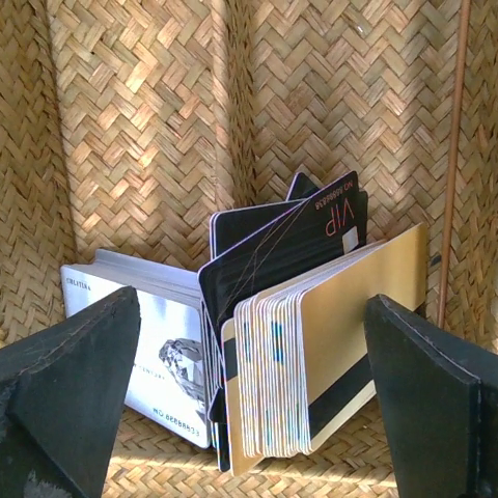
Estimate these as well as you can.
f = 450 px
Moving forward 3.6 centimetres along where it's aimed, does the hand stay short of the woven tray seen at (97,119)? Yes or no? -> Yes.
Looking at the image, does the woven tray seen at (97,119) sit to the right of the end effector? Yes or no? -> No.
